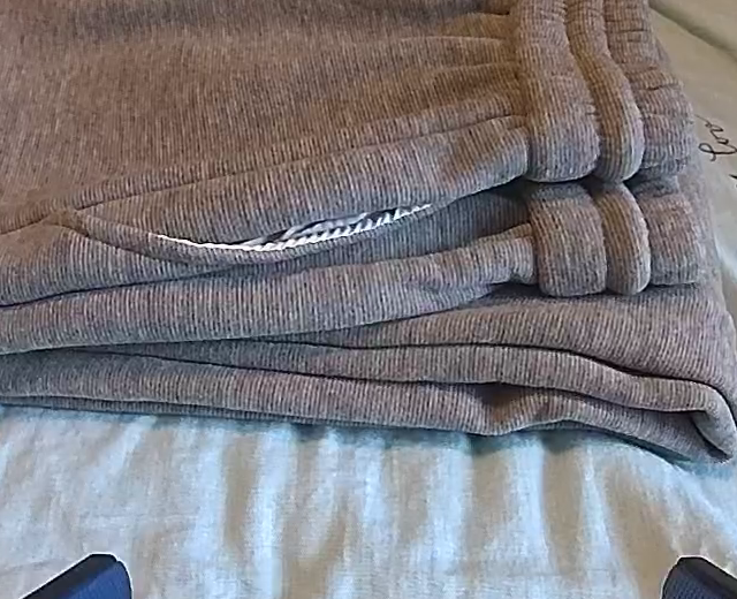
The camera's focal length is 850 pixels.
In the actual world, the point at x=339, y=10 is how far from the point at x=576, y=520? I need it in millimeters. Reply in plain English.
About 196 millimeters, straight-line.
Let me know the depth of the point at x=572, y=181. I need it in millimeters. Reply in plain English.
252 millimeters, roughly.
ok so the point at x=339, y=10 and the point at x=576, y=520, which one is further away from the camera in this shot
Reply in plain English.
The point at x=339, y=10 is more distant.
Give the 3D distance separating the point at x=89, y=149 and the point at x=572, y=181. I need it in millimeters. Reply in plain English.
The distance is about 158 millimeters.
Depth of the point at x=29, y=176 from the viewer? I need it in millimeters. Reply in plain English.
Roughly 271 millimeters.
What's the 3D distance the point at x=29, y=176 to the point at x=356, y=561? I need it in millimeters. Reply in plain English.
I'd say 164 millimeters.
